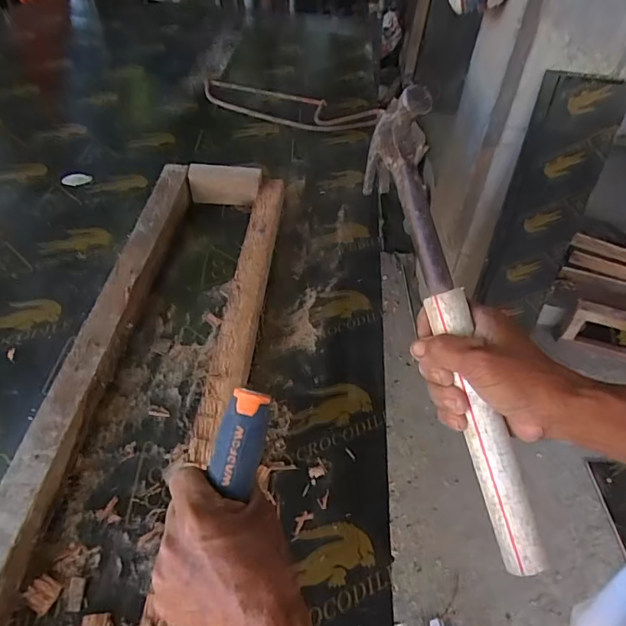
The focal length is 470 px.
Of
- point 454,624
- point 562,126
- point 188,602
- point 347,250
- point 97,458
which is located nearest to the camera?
point 188,602

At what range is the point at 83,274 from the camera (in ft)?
2.288

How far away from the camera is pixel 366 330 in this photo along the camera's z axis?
2.158ft

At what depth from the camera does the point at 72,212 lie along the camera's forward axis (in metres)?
0.805

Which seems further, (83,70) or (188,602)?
(83,70)

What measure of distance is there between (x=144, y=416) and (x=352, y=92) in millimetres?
915

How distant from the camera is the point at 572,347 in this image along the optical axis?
1744 millimetres

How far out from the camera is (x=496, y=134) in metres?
1.376

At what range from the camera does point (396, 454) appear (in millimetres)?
1438

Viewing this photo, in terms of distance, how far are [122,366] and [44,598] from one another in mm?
251

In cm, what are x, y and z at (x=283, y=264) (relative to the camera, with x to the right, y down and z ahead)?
(-4.6, -7.6, 73.9)

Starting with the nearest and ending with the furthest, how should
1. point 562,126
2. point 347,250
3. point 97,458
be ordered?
point 97,458 → point 347,250 → point 562,126

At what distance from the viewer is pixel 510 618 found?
1.166m

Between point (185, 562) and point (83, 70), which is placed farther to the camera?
point (83, 70)

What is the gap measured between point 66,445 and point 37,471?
3.6cm

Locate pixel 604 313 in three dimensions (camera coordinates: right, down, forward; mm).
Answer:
(1044, 1, 1694)

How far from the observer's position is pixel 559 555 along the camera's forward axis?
50.40 inches

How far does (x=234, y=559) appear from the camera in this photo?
29.3cm

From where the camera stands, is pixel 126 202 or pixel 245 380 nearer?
pixel 245 380

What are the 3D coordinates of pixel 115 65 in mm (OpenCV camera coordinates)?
(-493, -617, 1178)

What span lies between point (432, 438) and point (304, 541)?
3.592 feet

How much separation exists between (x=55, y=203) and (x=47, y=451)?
508 millimetres

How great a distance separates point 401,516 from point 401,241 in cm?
117.2
